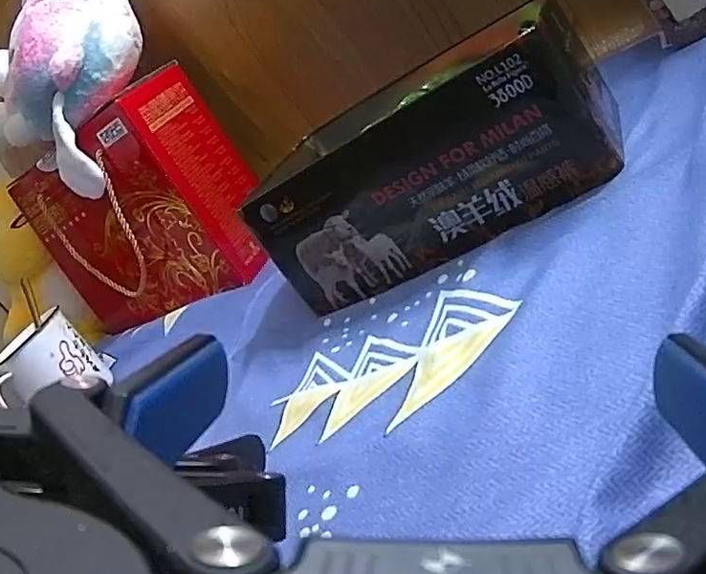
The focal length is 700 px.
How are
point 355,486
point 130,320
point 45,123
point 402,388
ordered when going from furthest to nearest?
point 130,320 > point 45,123 > point 402,388 > point 355,486

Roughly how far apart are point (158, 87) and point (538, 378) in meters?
0.46

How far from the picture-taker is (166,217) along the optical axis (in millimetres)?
586

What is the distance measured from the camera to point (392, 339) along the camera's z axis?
341 mm

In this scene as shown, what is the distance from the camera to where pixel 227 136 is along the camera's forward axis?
673 mm

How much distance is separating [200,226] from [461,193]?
295mm

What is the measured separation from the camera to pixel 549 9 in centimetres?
34.6

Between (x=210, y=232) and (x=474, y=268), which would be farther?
(x=210, y=232)

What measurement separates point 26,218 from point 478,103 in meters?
0.51

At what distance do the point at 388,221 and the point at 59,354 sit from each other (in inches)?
13.48

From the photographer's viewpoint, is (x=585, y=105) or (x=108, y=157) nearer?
(x=585, y=105)

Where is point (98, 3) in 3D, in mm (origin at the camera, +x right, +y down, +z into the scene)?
(-220, -229, 540)

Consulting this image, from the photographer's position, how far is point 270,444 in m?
0.33

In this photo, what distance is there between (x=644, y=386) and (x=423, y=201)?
0.18 meters

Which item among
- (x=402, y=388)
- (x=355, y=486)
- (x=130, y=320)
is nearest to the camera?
(x=355, y=486)

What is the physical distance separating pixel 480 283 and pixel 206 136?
0.37 metres

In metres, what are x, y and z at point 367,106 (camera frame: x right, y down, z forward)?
(0.009, -0.118, 0.461)

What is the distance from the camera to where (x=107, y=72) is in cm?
55.2

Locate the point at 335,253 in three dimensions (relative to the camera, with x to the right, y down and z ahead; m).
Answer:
(-0.010, -0.018, 0.387)

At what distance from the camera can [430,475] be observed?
24.1 cm

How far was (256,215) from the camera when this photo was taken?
391 millimetres

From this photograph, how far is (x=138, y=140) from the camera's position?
0.55m

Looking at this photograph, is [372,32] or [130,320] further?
[130,320]
